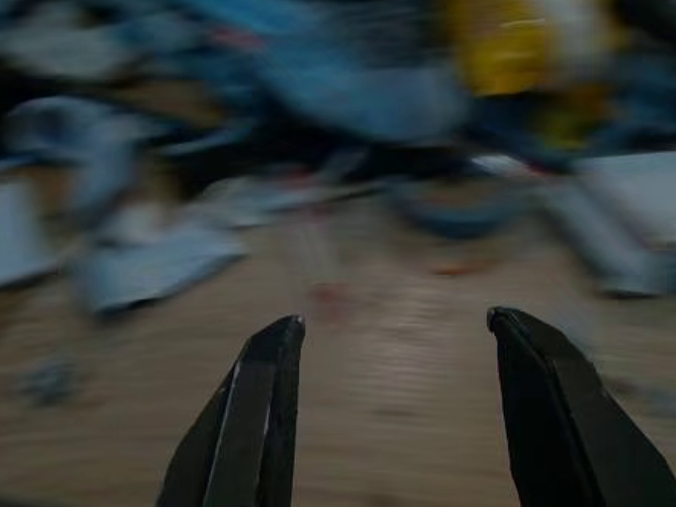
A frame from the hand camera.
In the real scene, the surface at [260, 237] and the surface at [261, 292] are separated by 3.1 centimetres, point to point.
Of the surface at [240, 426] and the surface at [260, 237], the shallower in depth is the surface at [240, 426].
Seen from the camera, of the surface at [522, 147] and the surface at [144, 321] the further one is the surface at [522, 147].
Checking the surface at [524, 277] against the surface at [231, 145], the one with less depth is the surface at [524, 277].
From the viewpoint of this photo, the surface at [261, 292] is 24.5 centimetres away.
